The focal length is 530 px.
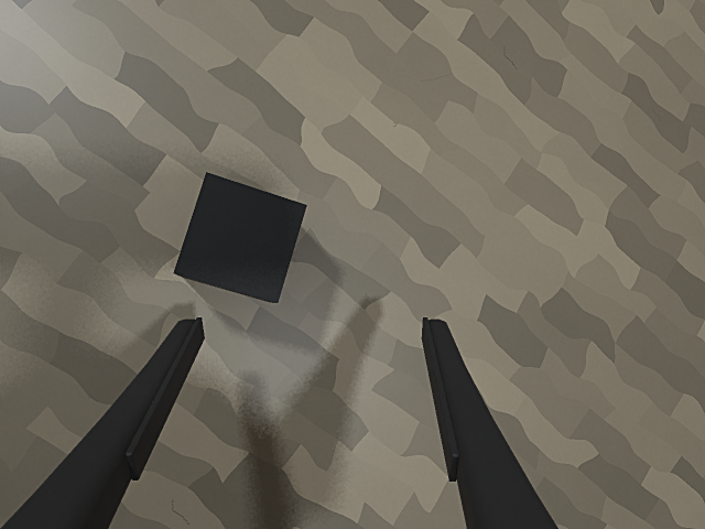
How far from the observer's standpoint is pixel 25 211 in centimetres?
13.5

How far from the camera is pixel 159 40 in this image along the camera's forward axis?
0.14m

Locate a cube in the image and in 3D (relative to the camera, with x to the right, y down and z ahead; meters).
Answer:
(240, 239), at (-0.026, -0.006, 0.122)

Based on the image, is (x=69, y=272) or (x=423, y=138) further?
(x=423, y=138)

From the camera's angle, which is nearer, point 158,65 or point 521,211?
point 158,65

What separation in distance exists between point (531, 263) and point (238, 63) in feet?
0.34

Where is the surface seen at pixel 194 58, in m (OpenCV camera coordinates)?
(-0.043, -0.056, 0.146)

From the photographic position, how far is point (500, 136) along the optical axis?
16.6 cm

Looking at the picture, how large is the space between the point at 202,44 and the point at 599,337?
0.15 m

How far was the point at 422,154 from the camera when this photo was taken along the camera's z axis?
0.16m

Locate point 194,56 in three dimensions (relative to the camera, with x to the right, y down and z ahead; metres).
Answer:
(-0.043, -0.057, 0.146)

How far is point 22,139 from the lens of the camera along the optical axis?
0.14 meters

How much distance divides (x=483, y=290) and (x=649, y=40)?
0.347ft

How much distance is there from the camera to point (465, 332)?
0.522 feet

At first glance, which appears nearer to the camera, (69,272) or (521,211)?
(69,272)

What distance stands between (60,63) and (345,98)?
0.08 m

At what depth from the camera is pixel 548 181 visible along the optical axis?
16.9 centimetres

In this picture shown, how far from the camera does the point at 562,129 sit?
17.1 cm
